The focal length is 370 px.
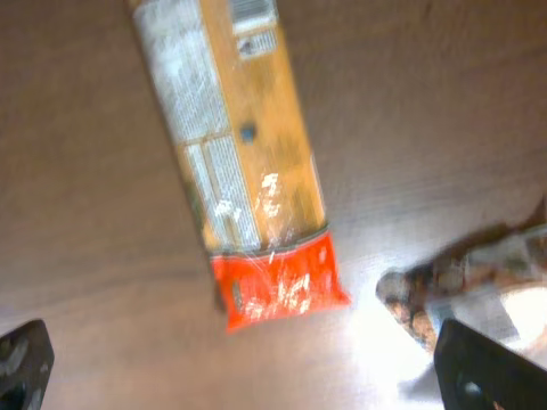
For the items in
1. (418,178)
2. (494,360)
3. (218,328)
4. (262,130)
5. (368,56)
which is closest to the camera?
(494,360)

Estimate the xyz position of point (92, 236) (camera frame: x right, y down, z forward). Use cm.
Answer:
(-13.5, 2.3, 26.7)

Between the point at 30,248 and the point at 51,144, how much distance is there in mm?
84

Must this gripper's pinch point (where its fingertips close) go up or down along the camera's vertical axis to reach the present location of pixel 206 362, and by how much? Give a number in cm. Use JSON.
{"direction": "down", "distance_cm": 9.6}

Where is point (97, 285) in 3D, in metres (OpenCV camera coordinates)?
(-0.137, 0.062, 0.278)

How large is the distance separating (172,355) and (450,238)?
238 mm

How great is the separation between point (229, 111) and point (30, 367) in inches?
6.70

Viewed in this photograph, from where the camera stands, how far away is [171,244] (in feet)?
0.897

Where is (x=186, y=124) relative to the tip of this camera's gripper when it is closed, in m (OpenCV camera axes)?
(-0.047, -0.084, 0.129)

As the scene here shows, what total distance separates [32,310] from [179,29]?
0.794ft

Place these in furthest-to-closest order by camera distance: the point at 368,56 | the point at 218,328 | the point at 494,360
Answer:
1. the point at 218,328
2. the point at 368,56
3. the point at 494,360

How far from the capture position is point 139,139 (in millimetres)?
251

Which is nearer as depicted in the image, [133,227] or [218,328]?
[133,227]

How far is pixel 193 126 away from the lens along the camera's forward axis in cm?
22.3

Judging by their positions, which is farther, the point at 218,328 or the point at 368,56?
the point at 218,328

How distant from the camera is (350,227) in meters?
0.280

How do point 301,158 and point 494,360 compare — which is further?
point 301,158

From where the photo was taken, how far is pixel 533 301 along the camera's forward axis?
25.9 centimetres

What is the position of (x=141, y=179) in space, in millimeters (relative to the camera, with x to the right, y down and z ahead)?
(-94, -18, 259)

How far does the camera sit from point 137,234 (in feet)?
0.883

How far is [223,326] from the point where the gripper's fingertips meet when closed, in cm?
21.2

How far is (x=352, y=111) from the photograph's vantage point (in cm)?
25.7

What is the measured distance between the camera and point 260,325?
0.974ft

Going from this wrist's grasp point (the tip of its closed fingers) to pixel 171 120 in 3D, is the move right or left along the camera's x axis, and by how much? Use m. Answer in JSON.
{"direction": "left", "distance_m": 0.057}

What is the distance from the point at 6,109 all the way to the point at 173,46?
0.132 metres

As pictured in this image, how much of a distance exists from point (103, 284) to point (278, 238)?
0.146m

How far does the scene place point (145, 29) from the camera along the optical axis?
211 millimetres
